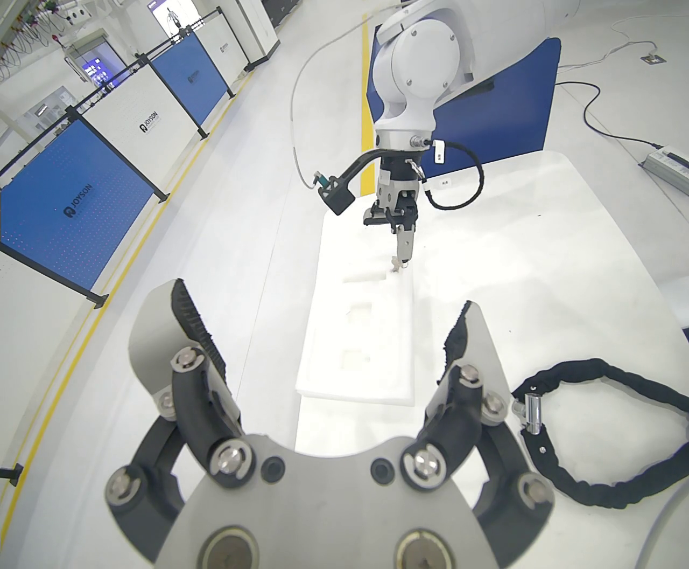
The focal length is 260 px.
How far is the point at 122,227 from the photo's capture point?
104.27 inches

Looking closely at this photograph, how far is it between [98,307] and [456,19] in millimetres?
3129

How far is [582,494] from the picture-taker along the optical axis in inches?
10.26

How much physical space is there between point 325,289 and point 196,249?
6.424 ft

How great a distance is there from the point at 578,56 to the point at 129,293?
407.3 centimetres

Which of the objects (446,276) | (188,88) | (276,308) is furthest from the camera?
(188,88)

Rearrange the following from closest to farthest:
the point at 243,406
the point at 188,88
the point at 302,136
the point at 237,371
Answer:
the point at 243,406 → the point at 237,371 → the point at 302,136 → the point at 188,88

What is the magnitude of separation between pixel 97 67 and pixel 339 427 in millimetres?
5303

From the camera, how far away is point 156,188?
298.8 cm

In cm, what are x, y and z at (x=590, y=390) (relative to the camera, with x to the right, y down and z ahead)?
(35.9, 13.9, 32.8)

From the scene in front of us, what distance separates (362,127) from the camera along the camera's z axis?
2.174 m

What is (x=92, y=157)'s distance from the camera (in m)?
2.405

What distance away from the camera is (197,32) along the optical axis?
378.1 cm

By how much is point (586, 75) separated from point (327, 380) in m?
2.622

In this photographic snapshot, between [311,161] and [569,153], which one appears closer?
[569,153]

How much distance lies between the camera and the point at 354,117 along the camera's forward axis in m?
2.323

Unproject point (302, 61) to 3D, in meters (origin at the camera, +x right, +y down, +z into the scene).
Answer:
(-0.449, -3.738, 4.055)

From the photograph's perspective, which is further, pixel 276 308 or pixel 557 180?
pixel 276 308

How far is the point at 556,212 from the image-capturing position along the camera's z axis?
48.8cm

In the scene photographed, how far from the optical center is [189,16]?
395.7 centimetres

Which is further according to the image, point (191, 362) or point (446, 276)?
point (446, 276)

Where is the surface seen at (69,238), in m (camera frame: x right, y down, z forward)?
(-2.378, -0.456, 2.202)

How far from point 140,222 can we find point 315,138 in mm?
2158
